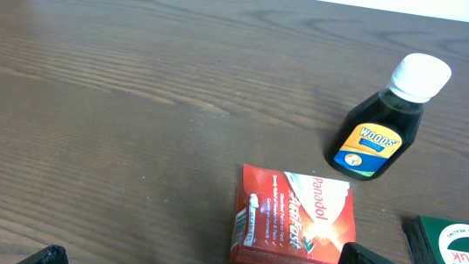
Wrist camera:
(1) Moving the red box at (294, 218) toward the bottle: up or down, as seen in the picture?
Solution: Up
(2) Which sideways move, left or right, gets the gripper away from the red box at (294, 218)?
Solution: Left
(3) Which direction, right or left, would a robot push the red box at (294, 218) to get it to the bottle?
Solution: Right
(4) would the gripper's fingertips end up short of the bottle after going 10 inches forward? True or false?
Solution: False
